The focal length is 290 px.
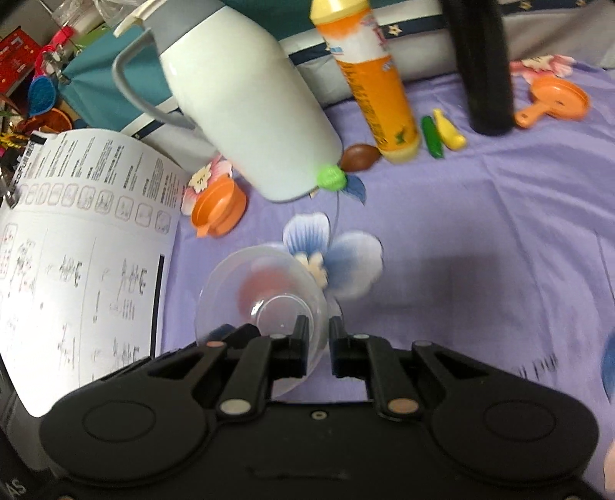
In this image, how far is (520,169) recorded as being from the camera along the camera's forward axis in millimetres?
242

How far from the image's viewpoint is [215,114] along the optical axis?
0.266 metres

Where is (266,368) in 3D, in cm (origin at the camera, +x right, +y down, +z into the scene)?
(-1.5, 3.2, 7.5)

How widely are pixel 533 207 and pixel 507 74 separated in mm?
148

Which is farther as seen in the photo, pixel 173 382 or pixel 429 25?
pixel 429 25

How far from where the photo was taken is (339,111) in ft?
1.340

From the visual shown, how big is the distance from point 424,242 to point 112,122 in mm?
654

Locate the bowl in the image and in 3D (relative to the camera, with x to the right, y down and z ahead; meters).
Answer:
[261,292], at (-0.036, 0.024, 0.175)

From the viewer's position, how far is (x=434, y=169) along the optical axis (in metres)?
0.295

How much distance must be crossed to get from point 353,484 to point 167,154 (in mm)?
650

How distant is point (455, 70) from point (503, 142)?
15.3 centimetres

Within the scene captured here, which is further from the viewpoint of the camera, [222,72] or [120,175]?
[120,175]

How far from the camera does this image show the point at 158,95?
0.411 metres

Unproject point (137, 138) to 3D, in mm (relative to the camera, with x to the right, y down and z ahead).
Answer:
(-393, -252, 494)

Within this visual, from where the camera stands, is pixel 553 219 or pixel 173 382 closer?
pixel 173 382

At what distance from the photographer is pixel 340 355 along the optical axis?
3.76 inches

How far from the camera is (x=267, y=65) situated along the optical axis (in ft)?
0.814

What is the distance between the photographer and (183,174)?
0.561 m

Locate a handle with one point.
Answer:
(529, 116)
